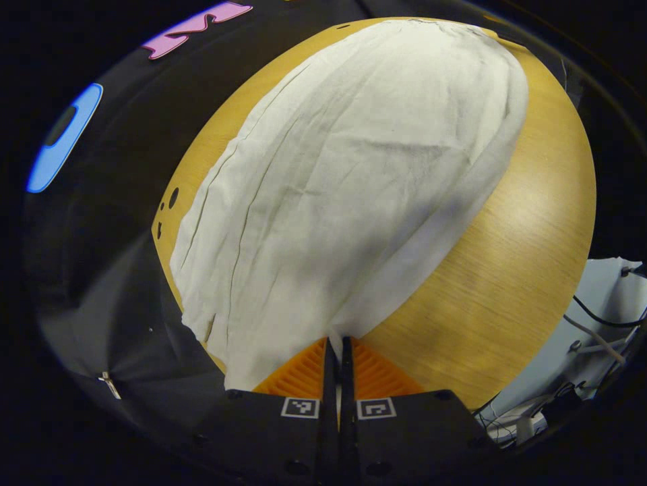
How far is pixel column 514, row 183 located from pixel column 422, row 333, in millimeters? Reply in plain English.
Straight-line distance, pixel column 514, row 183 to pixel column 422, row 333: 133mm.
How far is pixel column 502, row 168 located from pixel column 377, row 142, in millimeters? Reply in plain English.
Straight-line distance, pixel column 502, row 168 to pixel column 377, row 142: 99mm.
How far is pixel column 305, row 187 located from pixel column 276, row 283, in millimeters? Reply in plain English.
Straight-line distance, pixel column 305, row 187 to pixel column 276, row 283: 96mm.
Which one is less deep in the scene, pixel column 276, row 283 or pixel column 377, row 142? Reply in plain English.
Of pixel column 276, row 283 and pixel column 377, row 142, nearest the camera position is pixel column 377, row 142.
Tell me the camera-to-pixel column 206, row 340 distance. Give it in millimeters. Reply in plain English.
Pixel column 206, row 340 is at a depth of 219mm.
